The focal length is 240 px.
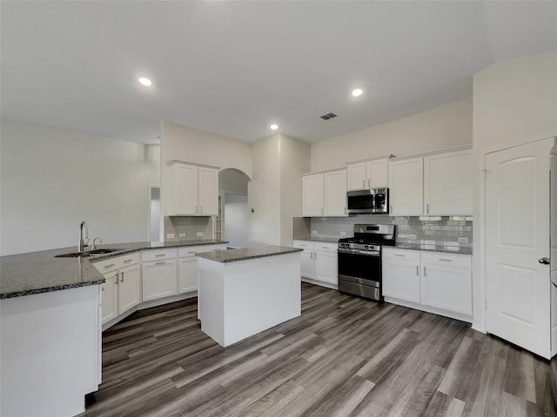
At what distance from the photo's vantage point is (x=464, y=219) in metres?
3.55

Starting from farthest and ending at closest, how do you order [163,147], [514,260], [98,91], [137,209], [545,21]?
[137,209] → [163,147] → [98,91] → [514,260] → [545,21]

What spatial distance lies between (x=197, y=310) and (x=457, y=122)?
475cm

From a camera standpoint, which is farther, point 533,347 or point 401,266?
point 401,266

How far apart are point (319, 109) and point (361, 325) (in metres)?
3.24

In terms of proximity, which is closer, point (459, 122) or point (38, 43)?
point (38, 43)

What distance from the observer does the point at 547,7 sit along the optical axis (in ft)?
6.44

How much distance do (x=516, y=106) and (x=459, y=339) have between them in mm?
2613

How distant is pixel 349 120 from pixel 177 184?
3.29 metres

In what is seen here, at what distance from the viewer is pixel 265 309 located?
289cm

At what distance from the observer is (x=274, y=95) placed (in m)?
3.44

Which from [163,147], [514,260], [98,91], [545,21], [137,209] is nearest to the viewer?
[545,21]

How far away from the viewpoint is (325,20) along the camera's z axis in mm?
2117

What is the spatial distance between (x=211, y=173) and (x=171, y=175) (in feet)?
2.45

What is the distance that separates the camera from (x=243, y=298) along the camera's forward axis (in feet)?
8.78

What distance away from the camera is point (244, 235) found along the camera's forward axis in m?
8.75

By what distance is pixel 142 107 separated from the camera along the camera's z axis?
3764mm

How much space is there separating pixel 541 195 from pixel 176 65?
4047mm

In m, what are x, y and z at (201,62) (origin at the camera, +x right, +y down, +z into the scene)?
(-0.86, -1.63, 2.68)

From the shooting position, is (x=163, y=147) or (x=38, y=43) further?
(x=163, y=147)

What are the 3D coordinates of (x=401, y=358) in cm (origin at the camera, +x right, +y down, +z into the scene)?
(119, 145, 232)

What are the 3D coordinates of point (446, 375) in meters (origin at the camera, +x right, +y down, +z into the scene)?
(1.45, 1.44, 2.06)

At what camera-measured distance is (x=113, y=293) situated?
9.58 ft
